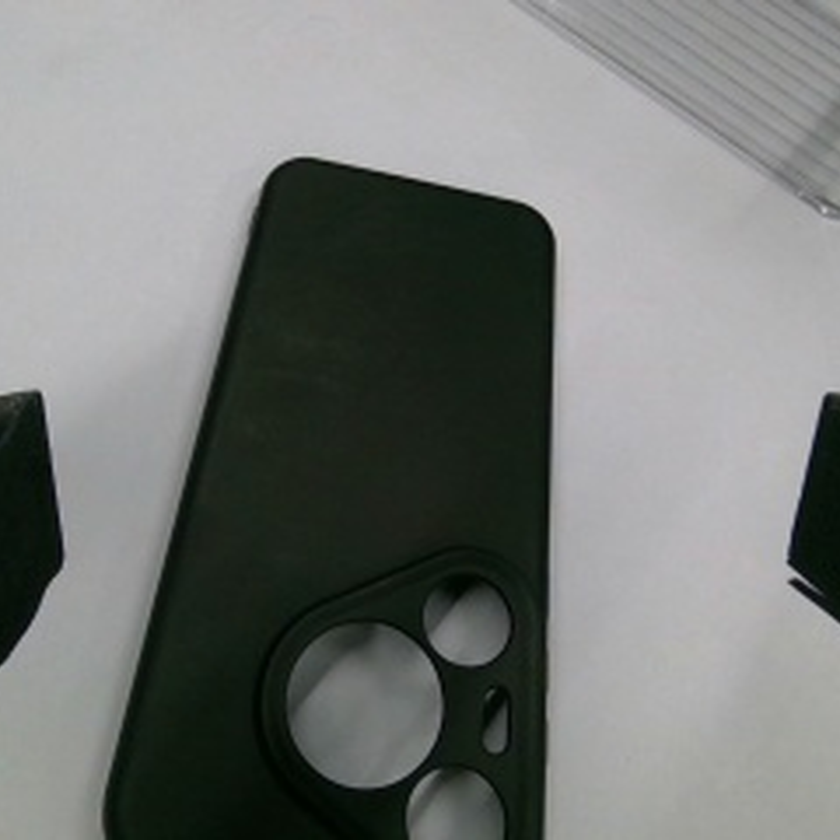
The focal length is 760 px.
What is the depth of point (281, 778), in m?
0.134
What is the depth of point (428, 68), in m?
0.236
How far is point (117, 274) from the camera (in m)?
0.186
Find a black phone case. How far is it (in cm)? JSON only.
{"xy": [365, 495], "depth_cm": 16.0}
